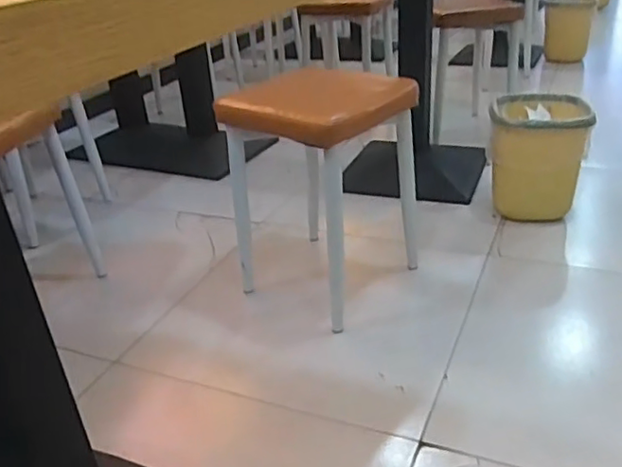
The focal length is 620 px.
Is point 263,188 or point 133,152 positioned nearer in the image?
point 263,188

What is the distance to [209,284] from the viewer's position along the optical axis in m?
1.403

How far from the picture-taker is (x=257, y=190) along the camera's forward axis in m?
1.815

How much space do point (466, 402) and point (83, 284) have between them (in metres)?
0.897

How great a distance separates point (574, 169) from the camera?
1.455 meters

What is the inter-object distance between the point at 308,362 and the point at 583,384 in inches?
19.43

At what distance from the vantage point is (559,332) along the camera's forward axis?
3.874 ft

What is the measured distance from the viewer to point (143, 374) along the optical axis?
113.8 cm

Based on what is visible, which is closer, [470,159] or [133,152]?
[470,159]

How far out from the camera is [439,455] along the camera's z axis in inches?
36.70

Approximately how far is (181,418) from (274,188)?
905mm

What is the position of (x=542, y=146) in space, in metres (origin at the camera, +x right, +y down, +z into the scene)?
(0.551, -0.207, 1.457)

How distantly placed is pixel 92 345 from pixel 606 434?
94.5cm

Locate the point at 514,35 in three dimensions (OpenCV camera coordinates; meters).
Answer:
(0.658, -0.639, 1.988)

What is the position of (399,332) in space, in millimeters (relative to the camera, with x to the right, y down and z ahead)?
(173, 193, 1203)

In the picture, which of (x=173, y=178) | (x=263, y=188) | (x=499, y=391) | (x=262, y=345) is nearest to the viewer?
(x=499, y=391)

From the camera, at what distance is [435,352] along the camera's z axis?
1.137m

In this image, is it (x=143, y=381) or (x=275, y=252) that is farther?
(x=275, y=252)

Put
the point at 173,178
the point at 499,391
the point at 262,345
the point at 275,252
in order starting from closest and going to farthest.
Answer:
the point at 499,391 → the point at 262,345 → the point at 275,252 → the point at 173,178

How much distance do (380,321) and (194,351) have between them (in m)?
0.373

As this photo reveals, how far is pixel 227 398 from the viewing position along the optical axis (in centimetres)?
109.1

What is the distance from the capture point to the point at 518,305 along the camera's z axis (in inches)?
49.60

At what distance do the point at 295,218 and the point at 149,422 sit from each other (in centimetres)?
78.9
